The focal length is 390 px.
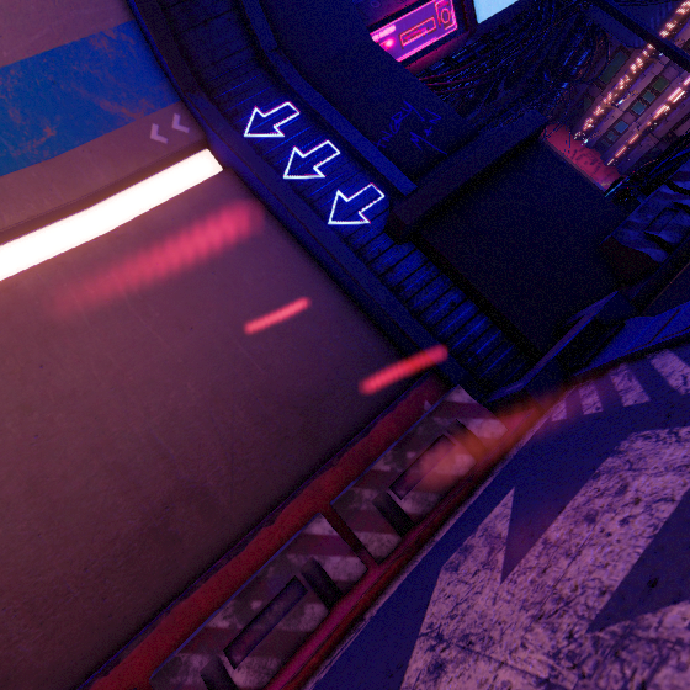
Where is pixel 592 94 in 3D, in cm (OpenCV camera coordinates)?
(2701, -2756, 4386)

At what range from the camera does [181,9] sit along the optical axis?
7841 mm

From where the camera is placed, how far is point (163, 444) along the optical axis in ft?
21.6

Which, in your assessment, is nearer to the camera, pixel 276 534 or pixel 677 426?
pixel 677 426

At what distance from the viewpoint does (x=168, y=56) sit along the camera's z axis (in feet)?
25.6

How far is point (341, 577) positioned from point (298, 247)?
20.2ft

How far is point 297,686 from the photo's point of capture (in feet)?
13.0

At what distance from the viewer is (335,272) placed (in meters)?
7.92

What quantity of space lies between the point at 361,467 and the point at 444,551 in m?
2.45

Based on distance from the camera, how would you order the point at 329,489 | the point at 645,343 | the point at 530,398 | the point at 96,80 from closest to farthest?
1. the point at 645,343
2. the point at 530,398
3. the point at 329,489
4. the point at 96,80

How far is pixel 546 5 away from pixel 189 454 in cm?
1839

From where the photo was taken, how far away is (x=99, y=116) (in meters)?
7.80

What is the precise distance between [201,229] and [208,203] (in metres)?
0.67

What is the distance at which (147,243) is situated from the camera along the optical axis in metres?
7.91

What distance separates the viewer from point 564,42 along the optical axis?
30718 mm

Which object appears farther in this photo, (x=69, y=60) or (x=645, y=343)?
(x=69, y=60)

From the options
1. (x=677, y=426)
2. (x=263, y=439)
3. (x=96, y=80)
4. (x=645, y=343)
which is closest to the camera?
(x=677, y=426)

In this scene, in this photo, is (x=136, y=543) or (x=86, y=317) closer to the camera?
(x=136, y=543)

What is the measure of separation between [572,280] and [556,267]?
0.38 meters

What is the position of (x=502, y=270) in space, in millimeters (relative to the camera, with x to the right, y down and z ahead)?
(3020, -1448, 7722)

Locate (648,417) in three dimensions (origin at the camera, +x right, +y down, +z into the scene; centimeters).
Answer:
(258, 61, 347)

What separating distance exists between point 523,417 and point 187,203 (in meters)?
7.62

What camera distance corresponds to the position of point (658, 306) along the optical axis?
5.75 metres
